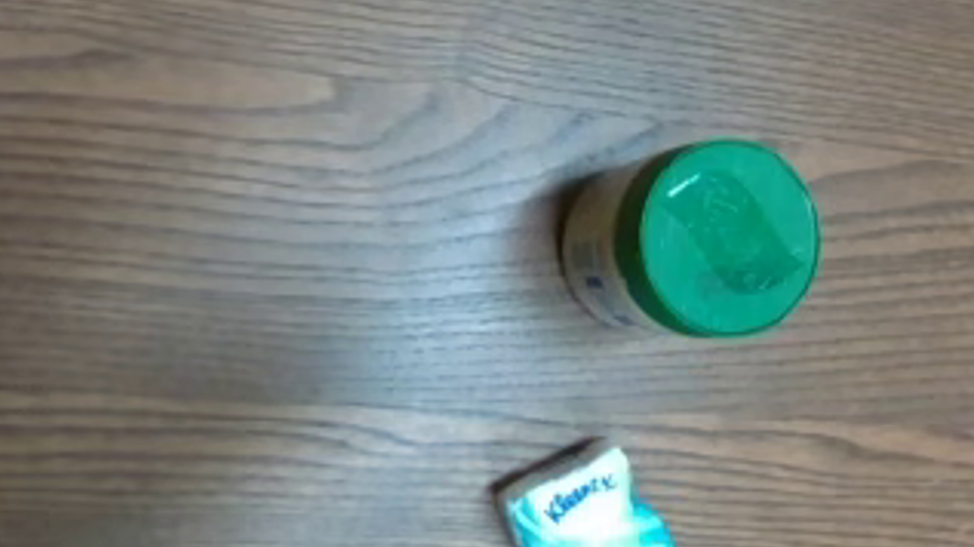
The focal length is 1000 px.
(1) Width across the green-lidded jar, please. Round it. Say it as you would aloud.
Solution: six centimetres
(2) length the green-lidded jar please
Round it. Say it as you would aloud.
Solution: nine centimetres
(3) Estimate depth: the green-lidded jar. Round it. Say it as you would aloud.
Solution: thirty-two centimetres
